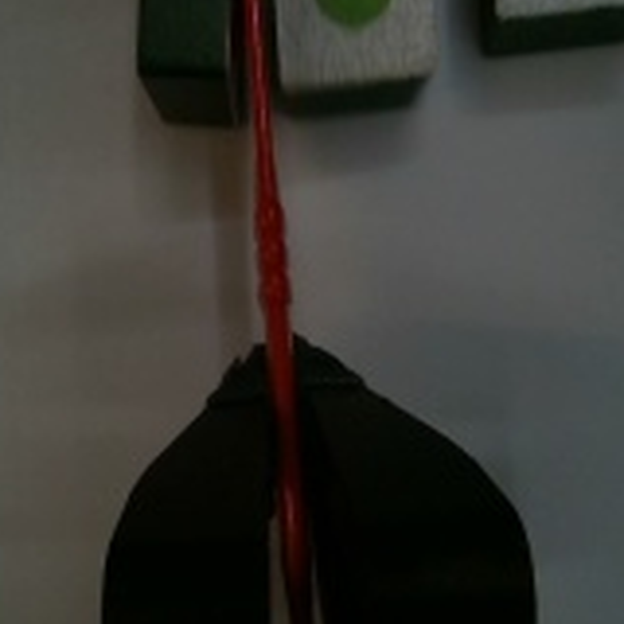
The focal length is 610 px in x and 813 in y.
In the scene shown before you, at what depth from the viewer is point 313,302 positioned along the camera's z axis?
17.1 centimetres

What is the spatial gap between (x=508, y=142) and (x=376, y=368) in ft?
0.188

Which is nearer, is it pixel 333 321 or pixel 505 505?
pixel 505 505

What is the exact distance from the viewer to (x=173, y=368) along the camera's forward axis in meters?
0.173

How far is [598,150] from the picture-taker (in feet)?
0.541

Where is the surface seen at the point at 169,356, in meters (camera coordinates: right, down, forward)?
(-0.041, 0.010, 0.173)

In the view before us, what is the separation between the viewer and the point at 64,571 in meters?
0.175

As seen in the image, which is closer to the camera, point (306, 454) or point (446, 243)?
point (306, 454)

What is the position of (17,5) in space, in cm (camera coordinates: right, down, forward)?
(-9.1, -7.1, 17.9)

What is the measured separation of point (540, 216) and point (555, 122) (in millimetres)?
19

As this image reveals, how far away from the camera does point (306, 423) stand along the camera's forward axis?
0.358ft

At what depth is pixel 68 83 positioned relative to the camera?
17.7 centimetres

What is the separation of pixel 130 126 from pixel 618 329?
0.458ft

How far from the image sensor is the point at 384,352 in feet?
0.554

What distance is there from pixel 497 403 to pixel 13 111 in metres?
0.155

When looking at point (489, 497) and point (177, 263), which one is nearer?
point (489, 497)

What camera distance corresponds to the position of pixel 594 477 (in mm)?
163
